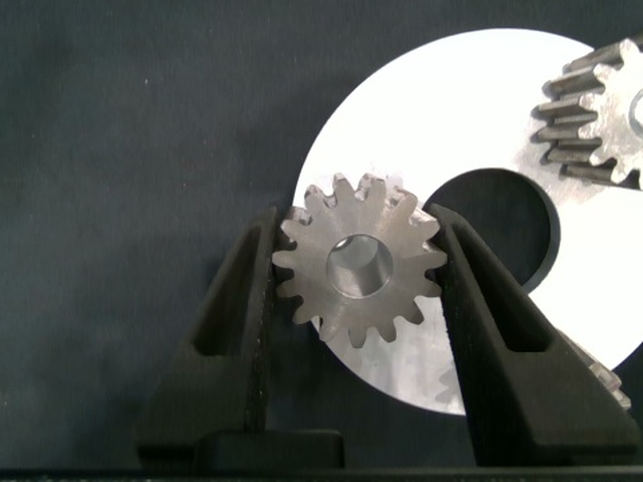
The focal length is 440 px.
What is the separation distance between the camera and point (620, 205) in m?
0.143

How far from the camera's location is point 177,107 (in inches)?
6.07

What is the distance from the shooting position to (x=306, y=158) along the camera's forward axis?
155 millimetres

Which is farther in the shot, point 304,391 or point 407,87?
point 304,391

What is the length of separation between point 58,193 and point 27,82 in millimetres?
41

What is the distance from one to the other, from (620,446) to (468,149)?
0.323ft

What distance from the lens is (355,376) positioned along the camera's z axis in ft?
0.565

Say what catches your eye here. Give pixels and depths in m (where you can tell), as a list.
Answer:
- larger gear (361, 273)
- white disc (465, 109): 0.137 m

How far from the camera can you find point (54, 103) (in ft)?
0.514

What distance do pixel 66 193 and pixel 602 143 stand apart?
17.9 centimetres

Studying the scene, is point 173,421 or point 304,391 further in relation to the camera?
point 304,391

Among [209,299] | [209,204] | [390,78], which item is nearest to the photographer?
[209,299]

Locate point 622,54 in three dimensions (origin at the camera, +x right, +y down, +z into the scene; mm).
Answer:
(77, -48, 113)

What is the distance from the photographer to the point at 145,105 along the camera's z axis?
0.155 m

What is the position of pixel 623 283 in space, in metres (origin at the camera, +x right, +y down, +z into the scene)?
(0.103, 0.014, 0.150)

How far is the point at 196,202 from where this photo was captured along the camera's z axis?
0.530 feet

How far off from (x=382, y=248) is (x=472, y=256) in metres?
0.021

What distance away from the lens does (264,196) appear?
15.9cm
